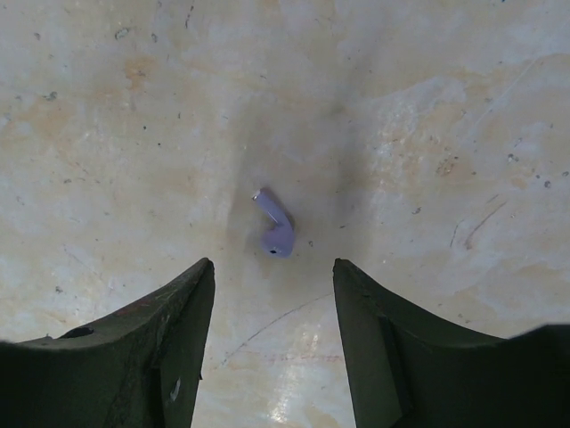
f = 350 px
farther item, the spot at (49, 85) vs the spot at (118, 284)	The spot at (118, 284)
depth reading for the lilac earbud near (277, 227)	162 mm
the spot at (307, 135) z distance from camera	147 mm
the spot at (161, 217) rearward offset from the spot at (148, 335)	93 mm
